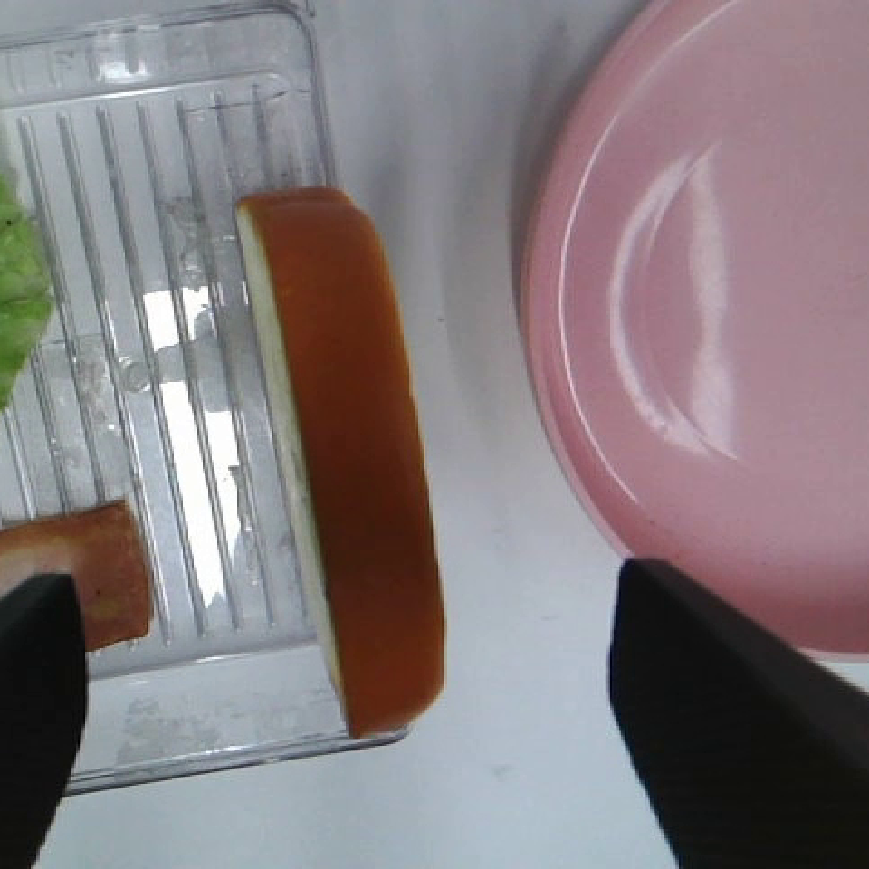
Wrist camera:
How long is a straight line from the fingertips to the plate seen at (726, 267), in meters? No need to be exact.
The plate seen at (726, 267) is 0.20 meters away.

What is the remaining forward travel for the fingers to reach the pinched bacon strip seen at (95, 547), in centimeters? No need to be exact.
About 13 centimeters.

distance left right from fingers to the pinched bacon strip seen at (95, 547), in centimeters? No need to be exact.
7 centimeters left, approximately.

